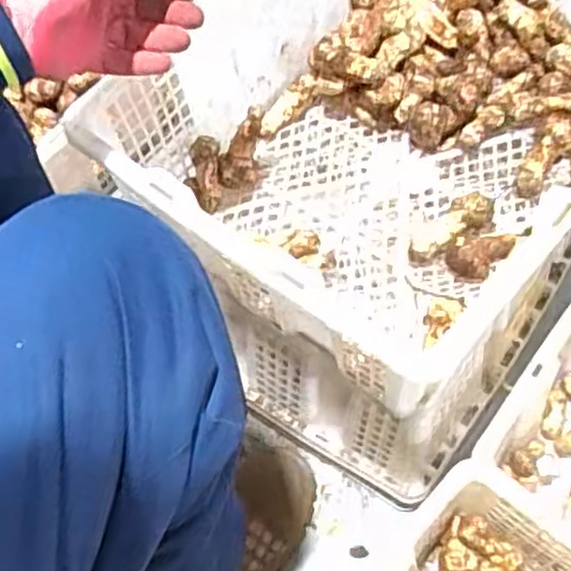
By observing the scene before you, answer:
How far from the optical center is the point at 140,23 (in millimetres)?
493

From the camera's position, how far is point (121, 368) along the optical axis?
0.346 m

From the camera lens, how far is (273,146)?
74.5cm

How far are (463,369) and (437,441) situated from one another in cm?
11.9

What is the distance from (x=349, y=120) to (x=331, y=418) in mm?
304

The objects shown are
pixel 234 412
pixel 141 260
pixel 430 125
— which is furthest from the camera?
pixel 430 125

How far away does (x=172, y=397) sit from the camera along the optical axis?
1.208 ft

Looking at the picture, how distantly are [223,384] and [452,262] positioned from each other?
0.305m

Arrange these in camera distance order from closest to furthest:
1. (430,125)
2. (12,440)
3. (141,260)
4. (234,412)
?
(12,440) → (141,260) → (234,412) → (430,125)

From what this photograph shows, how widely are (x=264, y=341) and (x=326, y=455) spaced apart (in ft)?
0.522

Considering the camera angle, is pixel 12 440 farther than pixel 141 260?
No

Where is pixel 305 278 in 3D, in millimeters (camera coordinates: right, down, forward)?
(13, -4, 480)

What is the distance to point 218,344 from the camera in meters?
0.401

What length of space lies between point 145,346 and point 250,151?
36.5 cm

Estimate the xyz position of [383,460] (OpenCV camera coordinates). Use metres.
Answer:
(0.097, 0.174, 0.718)

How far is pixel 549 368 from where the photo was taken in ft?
2.238

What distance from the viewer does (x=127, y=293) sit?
1.151 feet

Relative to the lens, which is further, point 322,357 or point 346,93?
point 346,93

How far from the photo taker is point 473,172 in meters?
0.703

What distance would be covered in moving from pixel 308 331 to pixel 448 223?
17.0 centimetres

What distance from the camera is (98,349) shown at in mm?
338

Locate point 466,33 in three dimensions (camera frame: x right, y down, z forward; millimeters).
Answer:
(174, -242, 700)
